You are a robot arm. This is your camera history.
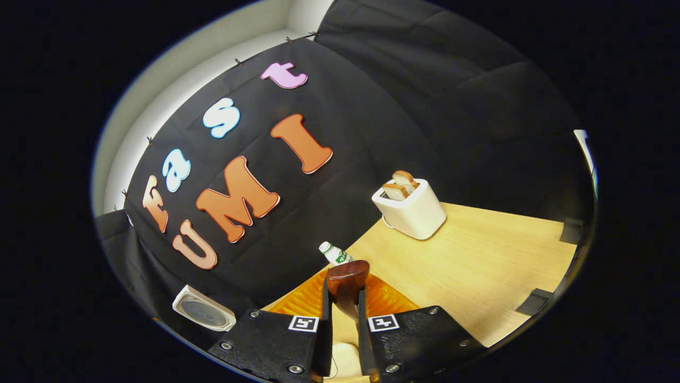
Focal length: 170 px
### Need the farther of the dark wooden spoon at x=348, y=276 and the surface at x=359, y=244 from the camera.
surface at x=359, y=244

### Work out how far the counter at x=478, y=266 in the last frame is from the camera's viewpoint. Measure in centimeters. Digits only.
24.4

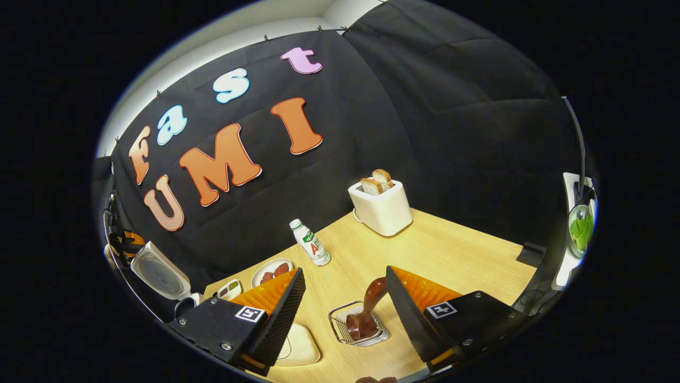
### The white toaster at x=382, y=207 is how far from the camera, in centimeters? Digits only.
45.6

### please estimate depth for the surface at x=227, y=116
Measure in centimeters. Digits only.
53.6

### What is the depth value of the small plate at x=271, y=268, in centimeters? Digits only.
57.2

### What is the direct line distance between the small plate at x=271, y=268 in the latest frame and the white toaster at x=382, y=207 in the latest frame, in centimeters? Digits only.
49.8

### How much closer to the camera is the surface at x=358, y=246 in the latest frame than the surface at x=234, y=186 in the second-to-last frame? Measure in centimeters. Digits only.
8.4

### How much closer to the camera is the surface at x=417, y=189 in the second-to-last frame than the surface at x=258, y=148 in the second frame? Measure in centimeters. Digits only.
23.6

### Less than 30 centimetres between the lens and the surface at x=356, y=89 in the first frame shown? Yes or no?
No.

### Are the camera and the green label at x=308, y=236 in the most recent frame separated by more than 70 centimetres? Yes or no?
No.

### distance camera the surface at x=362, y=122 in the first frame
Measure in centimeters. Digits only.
70.2

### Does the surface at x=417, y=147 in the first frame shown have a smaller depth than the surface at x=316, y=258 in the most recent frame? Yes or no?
No.

